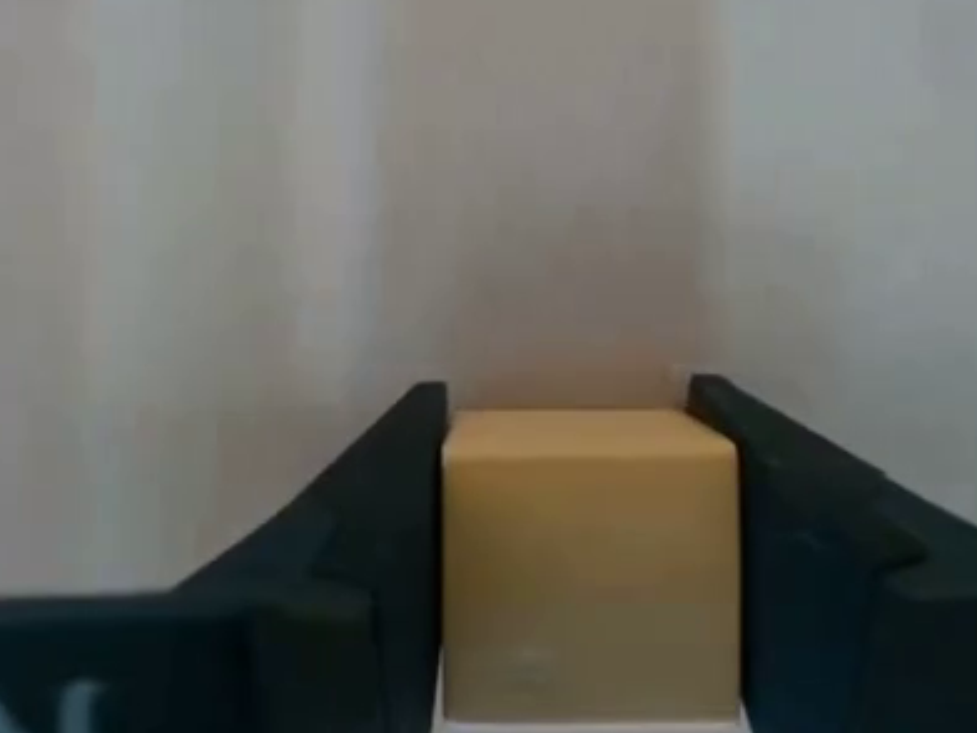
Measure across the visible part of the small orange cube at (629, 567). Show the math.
True size: about 2.9 cm
Edges: (444, 567), (741, 567)
Size in pixels = 741 - 444 = 297 px
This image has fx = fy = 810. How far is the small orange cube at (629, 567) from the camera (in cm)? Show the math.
Distance = focal length * true size / size in pixels = 810 * 2.9 / 297 = 7.9 cm
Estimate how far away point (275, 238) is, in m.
0.115
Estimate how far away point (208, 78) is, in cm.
11.7
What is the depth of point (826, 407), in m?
0.108
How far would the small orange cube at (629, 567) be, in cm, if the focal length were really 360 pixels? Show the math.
Distance = focal length * true size / size in pixels = 360 * 2.9 / 297 = 3.5 cm
